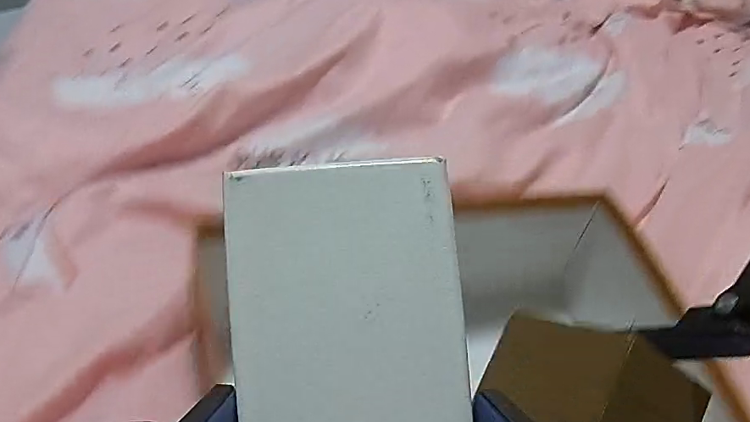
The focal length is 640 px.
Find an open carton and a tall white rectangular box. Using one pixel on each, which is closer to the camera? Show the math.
Open carton: at (606, 268), depth ≈ 46.3 cm
Tall white rectangular box: at (352, 361), depth ≈ 13.1 cm
Compare the depths: 13.1 < 46.3
Closer to the camera: tall white rectangular box
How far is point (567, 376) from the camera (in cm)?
21.4
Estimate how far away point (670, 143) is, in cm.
70.7
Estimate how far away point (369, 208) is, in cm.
13.5
